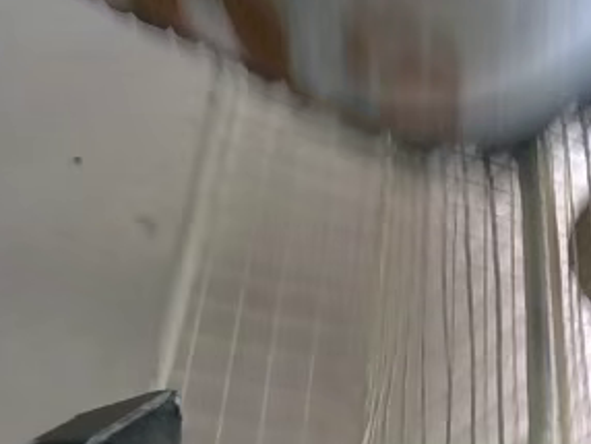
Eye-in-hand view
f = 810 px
(1) The point at column 106, row 174 nearer to the lens than the point at column 91, row 438?
Solution: No.
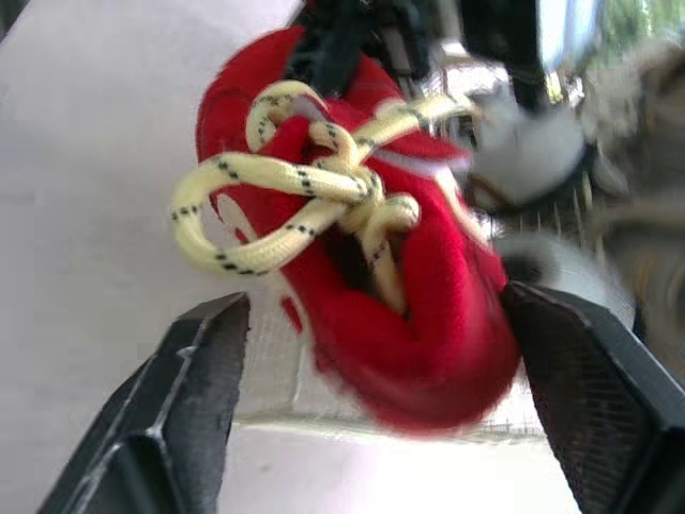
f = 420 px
(2) The point at column 625, row 135 nearer to the lens than the point at column 204, row 39?
Solution: Yes.
